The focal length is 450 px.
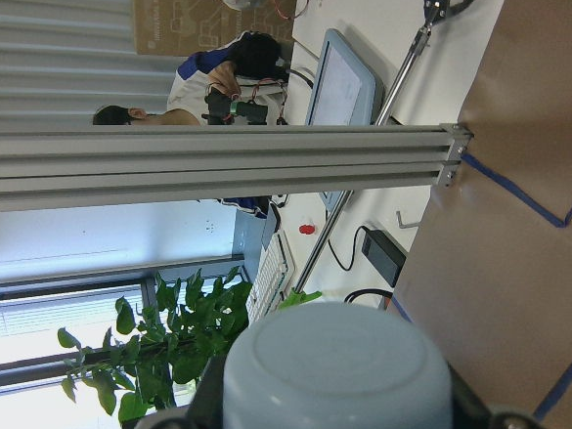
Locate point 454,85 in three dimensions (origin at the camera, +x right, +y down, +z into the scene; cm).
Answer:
(22.7, -17.4, 60.9)

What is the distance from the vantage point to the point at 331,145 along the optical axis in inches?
16.74

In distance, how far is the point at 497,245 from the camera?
468 millimetres

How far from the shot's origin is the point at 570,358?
15.77 inches

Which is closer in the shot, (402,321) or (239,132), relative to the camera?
(402,321)

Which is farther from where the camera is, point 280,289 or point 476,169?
point 280,289

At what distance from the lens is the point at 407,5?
2.249ft

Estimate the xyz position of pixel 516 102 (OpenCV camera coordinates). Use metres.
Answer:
(0.221, -0.108, 0.431)

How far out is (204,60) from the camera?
4.772ft

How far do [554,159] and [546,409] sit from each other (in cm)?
23.7

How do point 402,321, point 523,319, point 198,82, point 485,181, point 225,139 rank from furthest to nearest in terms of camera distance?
point 198,82
point 485,181
point 523,319
point 225,139
point 402,321

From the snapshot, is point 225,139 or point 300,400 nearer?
point 300,400

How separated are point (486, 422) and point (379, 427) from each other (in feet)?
0.115

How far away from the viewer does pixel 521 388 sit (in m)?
0.453

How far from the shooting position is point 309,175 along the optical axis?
0.436 metres

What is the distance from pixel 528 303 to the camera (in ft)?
1.436

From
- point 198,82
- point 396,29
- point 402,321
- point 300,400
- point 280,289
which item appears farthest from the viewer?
point 198,82

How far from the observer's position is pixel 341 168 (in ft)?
1.461

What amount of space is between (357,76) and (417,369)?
0.723 meters

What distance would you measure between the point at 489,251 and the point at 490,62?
0.195 meters

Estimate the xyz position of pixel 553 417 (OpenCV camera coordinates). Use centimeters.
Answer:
(25.0, 19.0, 41.9)

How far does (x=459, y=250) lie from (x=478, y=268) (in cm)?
3.3

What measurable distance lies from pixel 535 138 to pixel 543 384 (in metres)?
0.234
